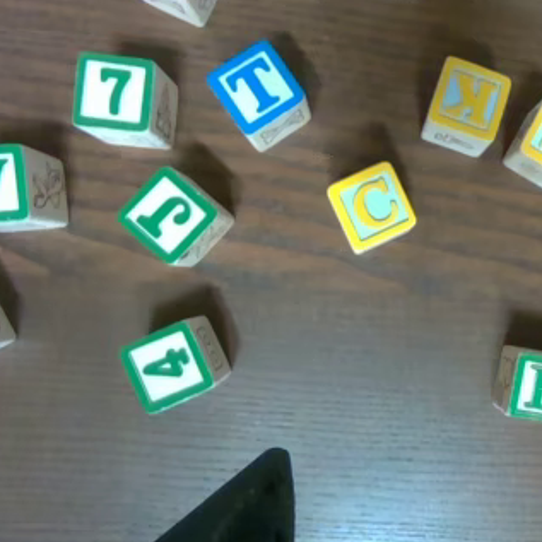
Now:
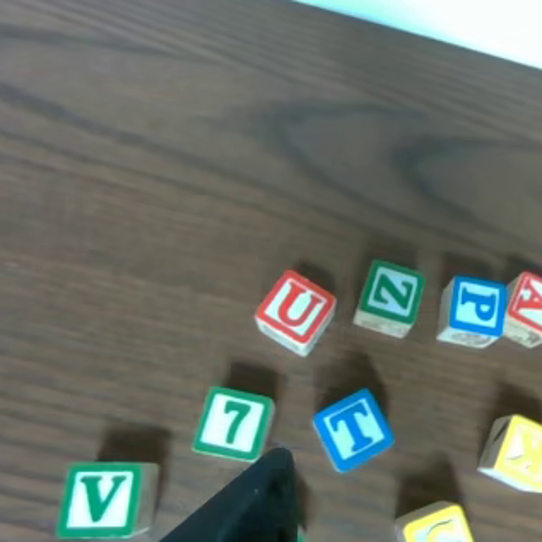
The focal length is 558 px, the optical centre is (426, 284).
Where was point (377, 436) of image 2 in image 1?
[284, 95]
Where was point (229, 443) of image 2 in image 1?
[114, 114]
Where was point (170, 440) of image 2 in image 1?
[65, 134]
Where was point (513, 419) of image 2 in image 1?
[448, 61]
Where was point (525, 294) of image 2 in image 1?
out of view
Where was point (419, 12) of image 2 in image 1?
out of view
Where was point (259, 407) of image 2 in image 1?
[140, 72]
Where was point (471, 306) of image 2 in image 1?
out of view
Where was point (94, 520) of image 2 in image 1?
out of view
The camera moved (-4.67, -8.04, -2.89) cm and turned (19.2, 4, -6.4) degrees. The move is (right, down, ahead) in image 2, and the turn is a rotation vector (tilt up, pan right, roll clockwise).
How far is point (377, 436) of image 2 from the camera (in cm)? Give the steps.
Match in image 1: (284, 95)
Lens distortion: small
Without the rotation = (284, 95) rotated by (-19.2, -4, 6.4) degrees = (262, 271)
Parallax in y = 271 - 436 = -165 px
Pixels from centre = 271 - 284 = -13 px
Depth = (focal length * move down - pixels from centre * move ahead) / parallax = (558 * (-8.04) - (-13) * (-2.89)) / (-165) = (-4486.32 - 37.57) / (-165) = -4523.89 / (-165) = 27.4 cm
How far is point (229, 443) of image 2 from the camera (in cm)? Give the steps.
Match in image 1: (114, 114)
Lens distortion: small
Without the rotation = (114, 114) rotated by (-19.2, -4, 6.4) degrees = (90, 268)
Parallax in y = 268 - 443 = -175 px
Pixels from centre = 268 - 284 = -16 px
Depth = (focal length * move down - pixels from centre * move ahead) / parallax = (558 * (-8.04) - (-16) * (-2.89)) / (-175) = (-4486.32 - 46.24) / (-175) = -4532.56 / (-175) = 25.9 cm
